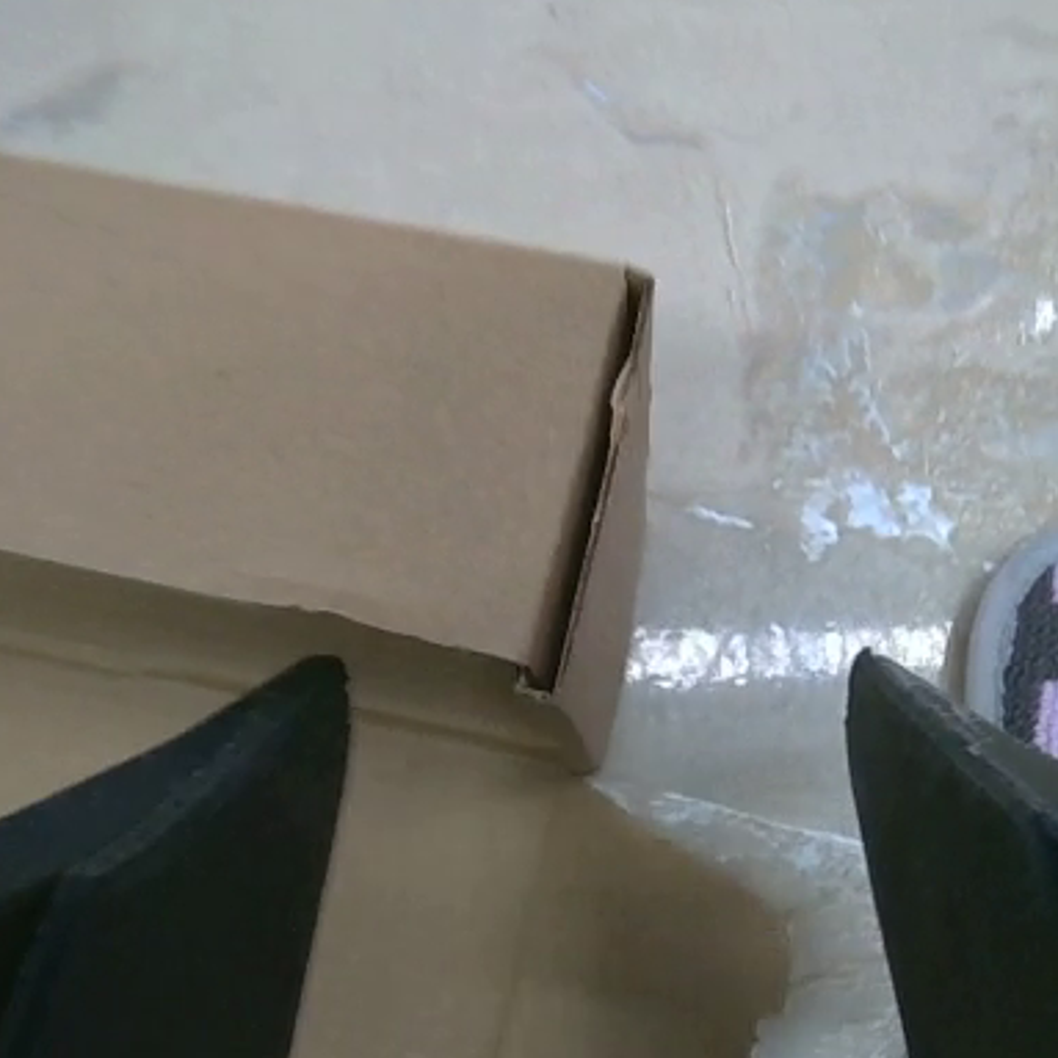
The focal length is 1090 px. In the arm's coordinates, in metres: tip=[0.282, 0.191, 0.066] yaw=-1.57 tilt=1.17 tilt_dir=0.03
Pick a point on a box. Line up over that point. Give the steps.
Box: at (70, 448)
Spot straight below the gripper: (594, 680)
Gap right in the picture ≈ -0.055 m
Gap up in the picture ≈ 0.019 m
Picture right, in the arm's axes = (cos(yaw), sin(yaw)) = (cos(-1.57), sin(-1.57)) = (0.001, -1.000)
Picture up, in the arm's axes = (-sin(yaw), cos(yaw)) = (1.000, 0.001)
Move = gap right * picture right + gap up * picture up = -0.055 * (0.001, -1.000) + 0.019 * (1.000, 0.001) = (0.019, 0.055) m
New position = tip + move = (0.282, 0.191) + (0.019, 0.055) = (0.301, 0.246) m
Distance to move = sqrt(0.019^2 + 0.055^2) = 0.058 m
Lined up before moving (within 0.02 m)? 0.058 >= 0.02, so no
